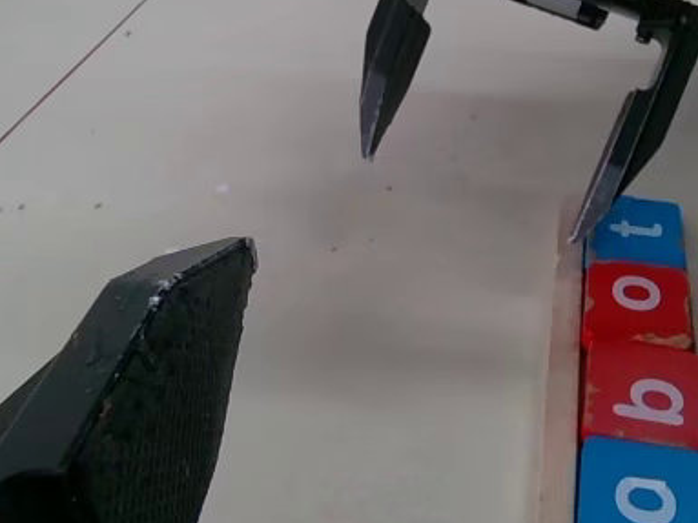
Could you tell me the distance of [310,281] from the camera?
0.766 feet

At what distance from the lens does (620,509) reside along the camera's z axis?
0.166 metres

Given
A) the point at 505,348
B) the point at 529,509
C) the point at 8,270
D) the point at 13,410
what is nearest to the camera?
the point at 13,410

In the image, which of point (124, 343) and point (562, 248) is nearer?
point (124, 343)

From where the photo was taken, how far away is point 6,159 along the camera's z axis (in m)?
0.290

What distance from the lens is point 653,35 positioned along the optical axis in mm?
211

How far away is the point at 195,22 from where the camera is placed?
0.357 m

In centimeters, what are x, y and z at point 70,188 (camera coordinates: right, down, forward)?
(-10.2, -2.7, 27.5)

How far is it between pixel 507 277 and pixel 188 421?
6.44 inches

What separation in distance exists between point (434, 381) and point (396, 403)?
1.3 centimetres

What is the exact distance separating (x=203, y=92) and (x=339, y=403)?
16.9cm

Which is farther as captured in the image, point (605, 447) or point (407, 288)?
point (407, 288)

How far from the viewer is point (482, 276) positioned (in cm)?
23.0

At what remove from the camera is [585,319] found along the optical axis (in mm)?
203

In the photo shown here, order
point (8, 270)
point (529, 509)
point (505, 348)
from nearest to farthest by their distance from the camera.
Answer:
1. point (529, 509)
2. point (505, 348)
3. point (8, 270)

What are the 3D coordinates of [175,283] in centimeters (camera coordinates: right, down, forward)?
(-1.8, 0.2, 7.8)

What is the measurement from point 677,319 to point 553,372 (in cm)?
4.0

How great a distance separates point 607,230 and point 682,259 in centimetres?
2.5

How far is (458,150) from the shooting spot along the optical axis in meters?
0.274

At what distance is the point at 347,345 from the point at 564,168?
0.111 meters

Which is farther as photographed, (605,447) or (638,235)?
(638,235)

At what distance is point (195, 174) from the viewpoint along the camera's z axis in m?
0.275

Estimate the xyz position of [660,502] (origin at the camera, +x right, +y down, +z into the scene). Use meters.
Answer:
(0.074, 0.057, 0.165)
